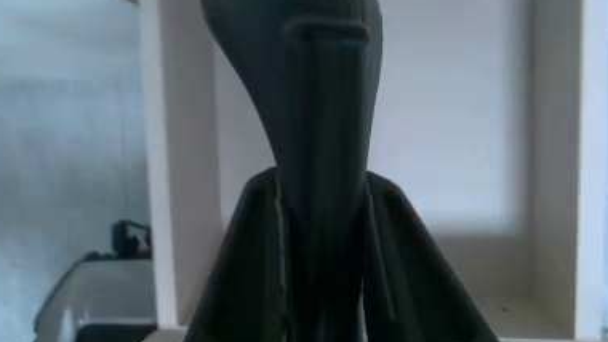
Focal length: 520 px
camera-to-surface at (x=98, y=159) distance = 927 millimetres
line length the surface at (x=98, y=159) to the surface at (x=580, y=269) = 788 millimetres
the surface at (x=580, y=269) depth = 391 millimetres
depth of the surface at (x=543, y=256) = 479 millimetres
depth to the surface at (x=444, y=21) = 511 millimetres
